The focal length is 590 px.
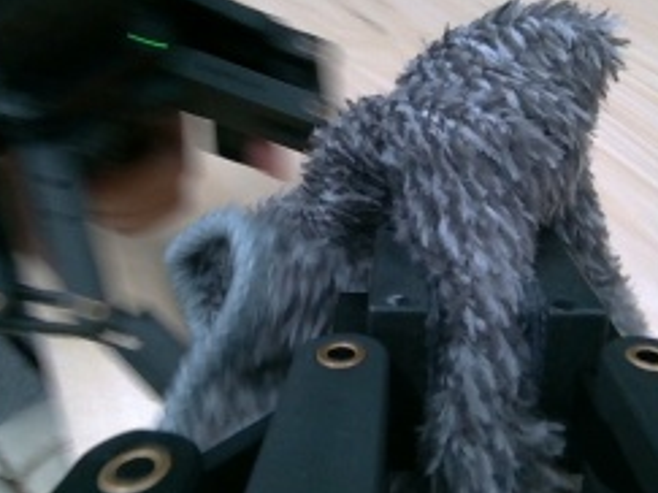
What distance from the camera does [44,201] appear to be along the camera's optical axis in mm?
150

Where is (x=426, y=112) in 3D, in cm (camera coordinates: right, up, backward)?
(1.5, 2.0, -8.7)

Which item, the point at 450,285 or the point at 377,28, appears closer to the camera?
the point at 450,285

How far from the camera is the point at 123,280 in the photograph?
30.0cm

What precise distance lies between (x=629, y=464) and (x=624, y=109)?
0.316 m

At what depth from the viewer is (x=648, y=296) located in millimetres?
241

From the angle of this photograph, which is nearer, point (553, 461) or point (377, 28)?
point (553, 461)

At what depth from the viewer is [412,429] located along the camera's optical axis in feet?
0.254

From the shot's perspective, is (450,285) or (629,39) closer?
(450,285)

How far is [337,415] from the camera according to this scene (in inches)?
2.43

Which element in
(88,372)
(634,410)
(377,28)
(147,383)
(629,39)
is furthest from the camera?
(377,28)

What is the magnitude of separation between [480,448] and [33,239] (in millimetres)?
125

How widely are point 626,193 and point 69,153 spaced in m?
0.249

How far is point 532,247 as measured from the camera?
8.1 centimetres

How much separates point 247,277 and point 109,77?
0.093 m

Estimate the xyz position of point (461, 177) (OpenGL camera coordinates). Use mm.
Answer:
(19, 10, -81)

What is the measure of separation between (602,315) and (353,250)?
0.041 metres

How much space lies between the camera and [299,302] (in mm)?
95

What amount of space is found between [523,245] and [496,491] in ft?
0.106

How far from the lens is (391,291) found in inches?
3.02

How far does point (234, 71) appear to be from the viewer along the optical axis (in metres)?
0.173

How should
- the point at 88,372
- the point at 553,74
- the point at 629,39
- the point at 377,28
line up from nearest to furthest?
1. the point at 553,74
2. the point at 88,372
3. the point at 629,39
4. the point at 377,28

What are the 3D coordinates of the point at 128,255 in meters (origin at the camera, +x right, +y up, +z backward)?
(-0.099, -0.004, -0.309)
